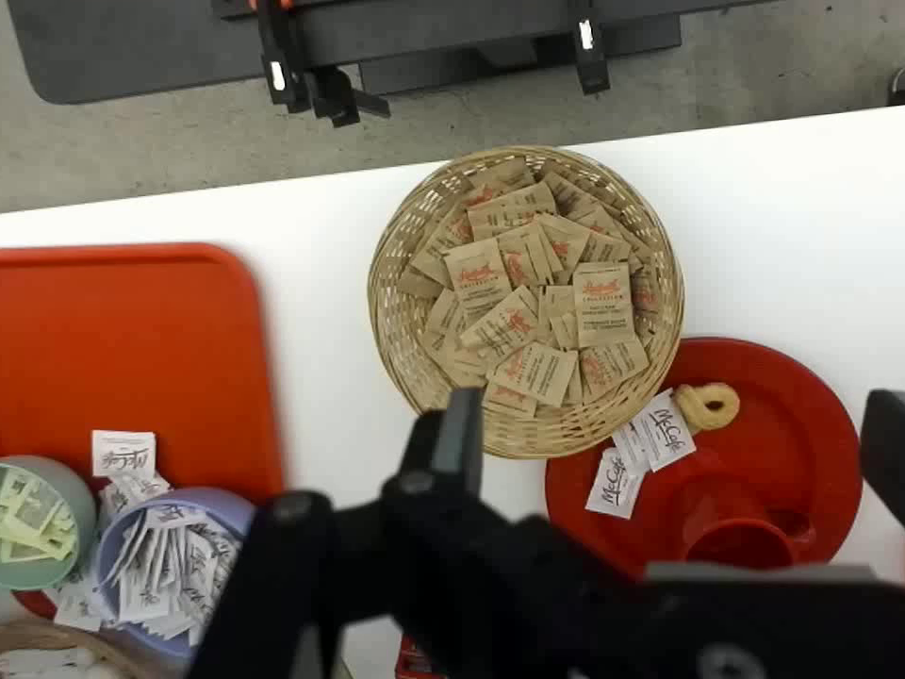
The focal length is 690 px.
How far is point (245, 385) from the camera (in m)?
0.629
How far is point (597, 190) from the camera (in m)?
0.501
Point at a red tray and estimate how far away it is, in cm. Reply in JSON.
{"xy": [113, 349], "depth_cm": 62.9}
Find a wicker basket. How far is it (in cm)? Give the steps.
Pixel: (390, 282)
Endpoints: (390, 220), (665, 378)
Span in the image = √((665 - 390)² + (378 - 220)²) = 317 px
Physical span ≈ 23.6 cm
Distance from the camera = focal length × physical span / span in the image = 690 × 23.6 / 317 = 51.4 cm
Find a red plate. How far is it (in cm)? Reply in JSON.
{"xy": [811, 425], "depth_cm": 59.1}
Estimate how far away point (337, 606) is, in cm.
11.1
